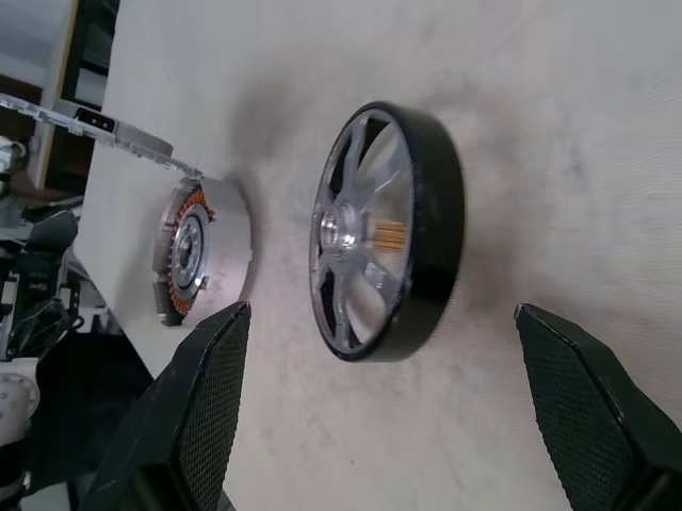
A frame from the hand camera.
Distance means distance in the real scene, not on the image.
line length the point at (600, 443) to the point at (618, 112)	8 cm
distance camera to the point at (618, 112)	11 cm
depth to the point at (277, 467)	20 cm
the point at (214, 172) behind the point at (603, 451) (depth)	24 cm
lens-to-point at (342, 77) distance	20 cm
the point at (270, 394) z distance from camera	22 cm
